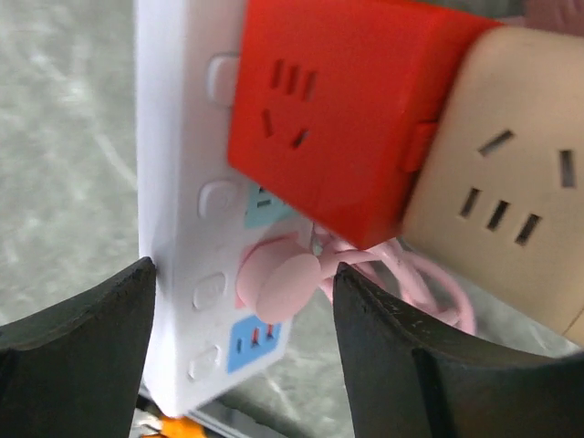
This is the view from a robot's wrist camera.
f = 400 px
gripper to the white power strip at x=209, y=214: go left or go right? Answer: left
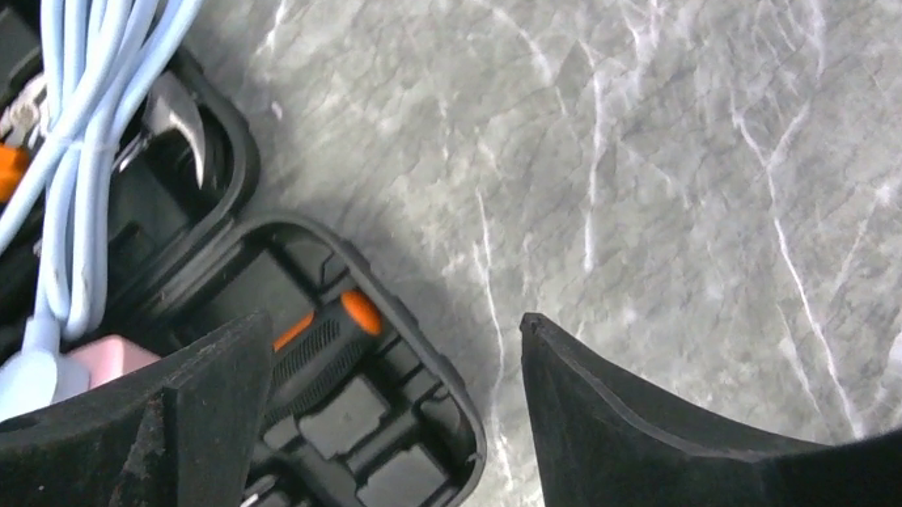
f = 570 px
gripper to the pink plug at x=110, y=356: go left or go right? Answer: left
